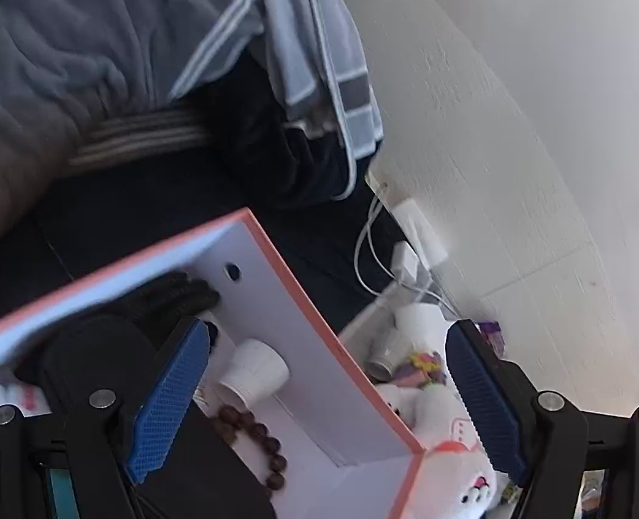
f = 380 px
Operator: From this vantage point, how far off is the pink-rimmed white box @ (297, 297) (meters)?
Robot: The pink-rimmed white box @ (297, 297) sits about 0.337 meters away.
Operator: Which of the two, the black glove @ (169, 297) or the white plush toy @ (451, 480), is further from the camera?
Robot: It's the white plush toy.
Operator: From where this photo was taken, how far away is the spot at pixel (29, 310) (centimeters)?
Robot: The camera is 16.2 centimeters from the spot at pixel (29, 310).
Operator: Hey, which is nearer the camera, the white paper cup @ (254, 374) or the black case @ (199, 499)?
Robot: The black case is in front.
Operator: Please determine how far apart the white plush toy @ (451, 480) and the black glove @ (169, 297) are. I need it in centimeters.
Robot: That's roughly 37.8 centimeters.
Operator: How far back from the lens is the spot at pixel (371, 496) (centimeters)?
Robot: It's roughly 32.8 centimeters from the lens.
